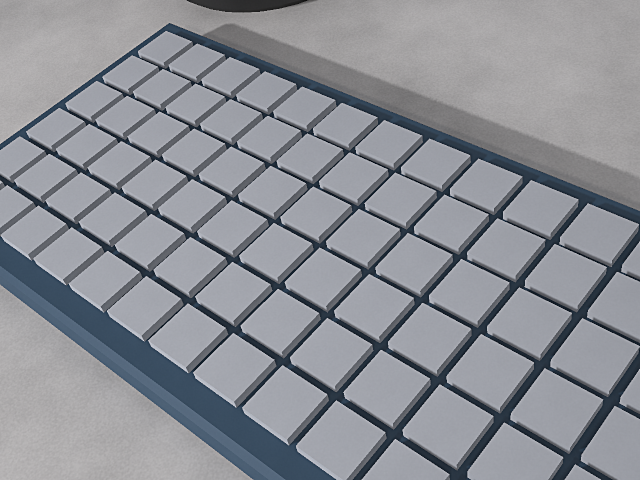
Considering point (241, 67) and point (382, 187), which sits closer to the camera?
point (382, 187)

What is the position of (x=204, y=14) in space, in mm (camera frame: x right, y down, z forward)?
(-53, -103, 384)

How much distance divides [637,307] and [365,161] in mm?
98

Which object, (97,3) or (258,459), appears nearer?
(258,459)

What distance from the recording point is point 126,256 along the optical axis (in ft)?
0.88

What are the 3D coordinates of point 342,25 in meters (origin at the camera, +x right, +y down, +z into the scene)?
(0.010, -0.092, 0.361)

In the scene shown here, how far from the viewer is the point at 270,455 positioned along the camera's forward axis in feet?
0.70

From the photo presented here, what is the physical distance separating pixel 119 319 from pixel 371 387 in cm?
7.9

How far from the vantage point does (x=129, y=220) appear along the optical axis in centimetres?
27.4

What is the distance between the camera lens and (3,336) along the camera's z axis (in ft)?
0.89

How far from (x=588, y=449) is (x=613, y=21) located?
0.656 feet

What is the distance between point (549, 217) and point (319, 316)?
0.07 metres

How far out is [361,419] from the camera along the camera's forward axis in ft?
0.69

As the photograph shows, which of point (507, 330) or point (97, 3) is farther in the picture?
point (97, 3)

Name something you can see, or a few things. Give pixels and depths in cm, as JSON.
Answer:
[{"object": "keyboard", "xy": [326, 275], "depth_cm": 24.5}]

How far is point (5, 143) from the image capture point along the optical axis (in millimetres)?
318

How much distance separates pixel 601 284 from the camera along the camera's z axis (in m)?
0.23

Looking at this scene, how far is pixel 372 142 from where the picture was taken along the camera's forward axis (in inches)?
11.08
